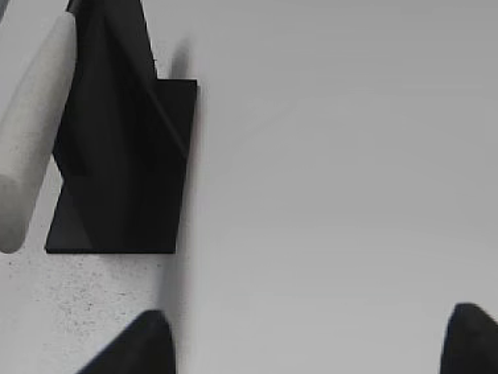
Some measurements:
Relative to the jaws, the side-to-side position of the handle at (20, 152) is 11.0 centimeters to the left.
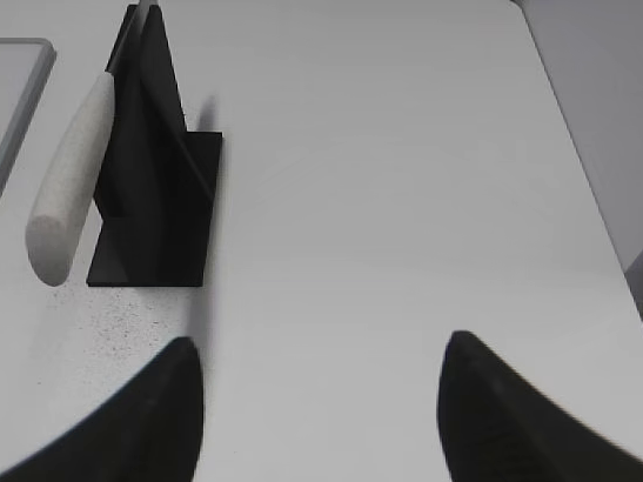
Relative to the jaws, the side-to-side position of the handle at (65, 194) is 11.0 centimeters to the left.
